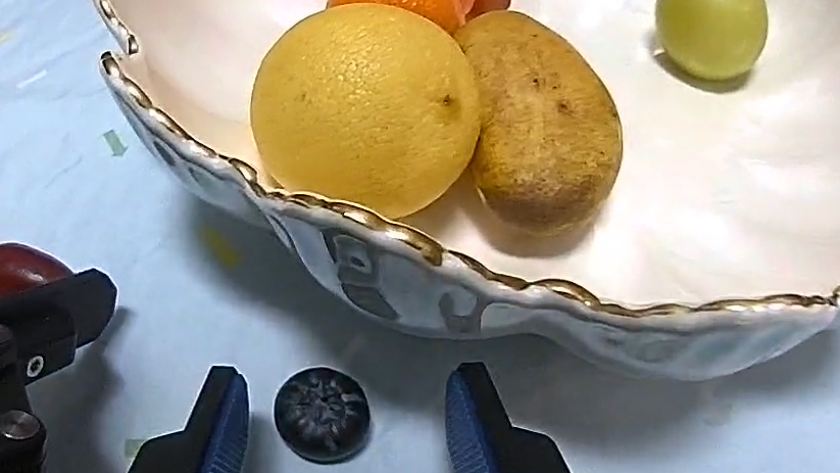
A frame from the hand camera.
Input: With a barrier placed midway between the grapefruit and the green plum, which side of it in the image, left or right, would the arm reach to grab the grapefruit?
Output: Left.
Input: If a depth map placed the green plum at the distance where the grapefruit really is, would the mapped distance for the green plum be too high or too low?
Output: Too low.
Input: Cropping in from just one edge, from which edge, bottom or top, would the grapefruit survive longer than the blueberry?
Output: Bottom.
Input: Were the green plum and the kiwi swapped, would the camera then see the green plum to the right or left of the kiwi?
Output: Left.
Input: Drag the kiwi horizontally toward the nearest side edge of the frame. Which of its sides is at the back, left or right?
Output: Left.
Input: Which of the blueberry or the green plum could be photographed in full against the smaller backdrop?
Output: The blueberry.
